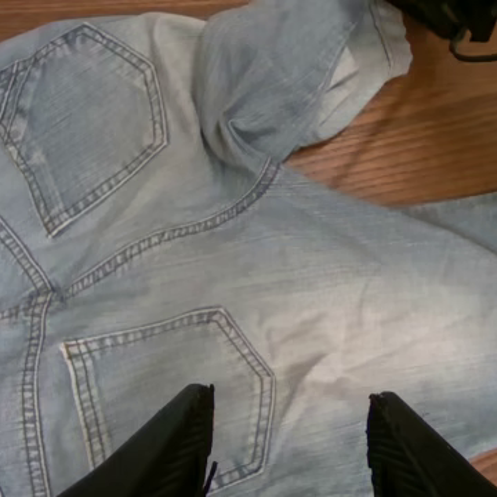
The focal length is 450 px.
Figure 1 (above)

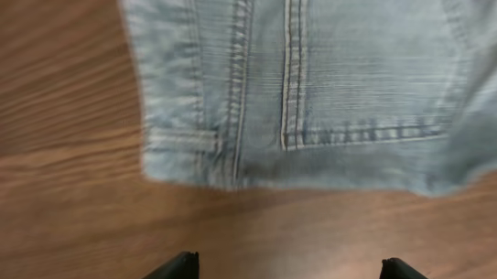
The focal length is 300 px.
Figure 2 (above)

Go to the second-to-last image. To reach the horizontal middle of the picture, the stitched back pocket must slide right.
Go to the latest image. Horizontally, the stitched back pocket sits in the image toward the right.
